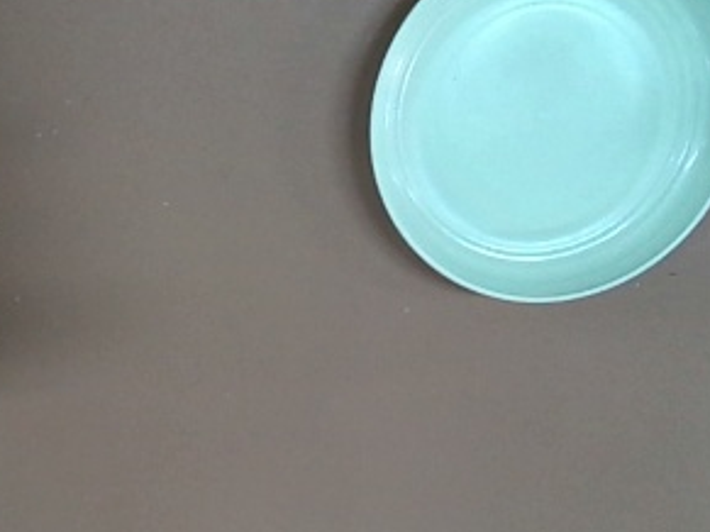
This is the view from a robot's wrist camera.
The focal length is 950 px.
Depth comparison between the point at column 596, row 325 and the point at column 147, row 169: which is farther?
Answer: the point at column 596, row 325
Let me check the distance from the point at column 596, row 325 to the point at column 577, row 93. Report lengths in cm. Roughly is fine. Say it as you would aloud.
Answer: fourteen centimetres
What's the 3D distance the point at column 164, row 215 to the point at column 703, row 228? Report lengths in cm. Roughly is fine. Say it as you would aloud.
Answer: thirty-one centimetres
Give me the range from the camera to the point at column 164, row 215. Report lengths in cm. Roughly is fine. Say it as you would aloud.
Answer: fifty-one centimetres
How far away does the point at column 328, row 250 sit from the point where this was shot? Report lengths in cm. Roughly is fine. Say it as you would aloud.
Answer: fifty-four centimetres
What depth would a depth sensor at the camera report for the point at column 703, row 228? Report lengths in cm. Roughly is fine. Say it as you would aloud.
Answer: fifty-eight centimetres
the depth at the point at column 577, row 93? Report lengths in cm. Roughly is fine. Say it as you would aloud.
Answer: fifty-three centimetres
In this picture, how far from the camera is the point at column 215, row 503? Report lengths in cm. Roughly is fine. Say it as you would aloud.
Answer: fifty-eight centimetres
